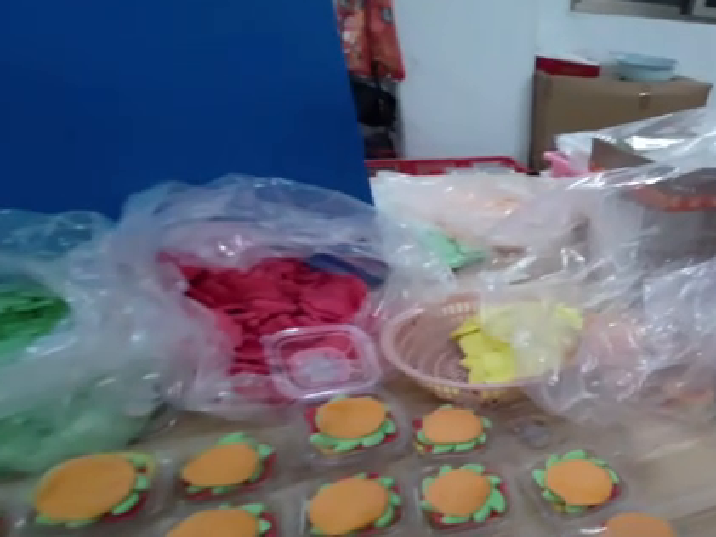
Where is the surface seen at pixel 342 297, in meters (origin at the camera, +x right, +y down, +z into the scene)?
(-0.023, 0.067, 0.991)

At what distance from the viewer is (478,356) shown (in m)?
0.76

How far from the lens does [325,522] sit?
1.663 feet

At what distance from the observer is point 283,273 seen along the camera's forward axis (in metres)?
1.07

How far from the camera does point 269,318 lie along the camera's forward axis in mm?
943

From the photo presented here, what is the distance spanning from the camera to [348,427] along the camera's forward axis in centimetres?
60.6

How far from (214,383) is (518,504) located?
39.8 centimetres

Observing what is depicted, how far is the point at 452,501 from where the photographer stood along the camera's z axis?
0.49 meters

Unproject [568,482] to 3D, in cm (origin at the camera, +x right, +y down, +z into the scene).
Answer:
(19.1, 28.0, 47.3)

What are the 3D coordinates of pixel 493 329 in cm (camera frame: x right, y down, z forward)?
(17.3, 10.8, 72.4)

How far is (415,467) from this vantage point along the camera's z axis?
21.40 inches

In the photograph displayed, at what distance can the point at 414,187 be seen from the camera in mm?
1387

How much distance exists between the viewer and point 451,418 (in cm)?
60.7

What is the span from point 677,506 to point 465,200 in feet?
3.39
